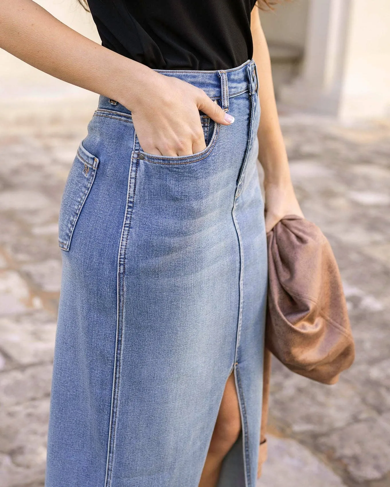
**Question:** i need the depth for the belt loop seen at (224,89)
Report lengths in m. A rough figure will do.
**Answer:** Estimated at 1.3 metres.

